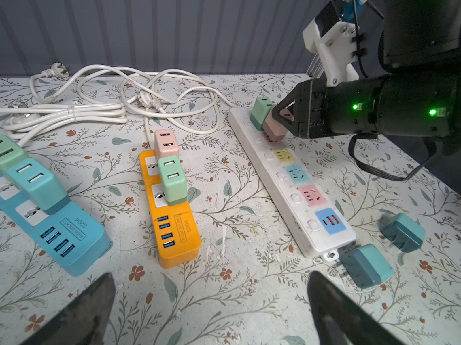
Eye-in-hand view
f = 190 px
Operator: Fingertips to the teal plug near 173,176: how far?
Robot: 141 mm
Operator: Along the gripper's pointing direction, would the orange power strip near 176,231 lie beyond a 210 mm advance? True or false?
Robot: false
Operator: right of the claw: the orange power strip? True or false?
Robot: false
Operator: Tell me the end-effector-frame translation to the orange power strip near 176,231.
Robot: left 38 mm, then down 73 mm, then forward 114 mm
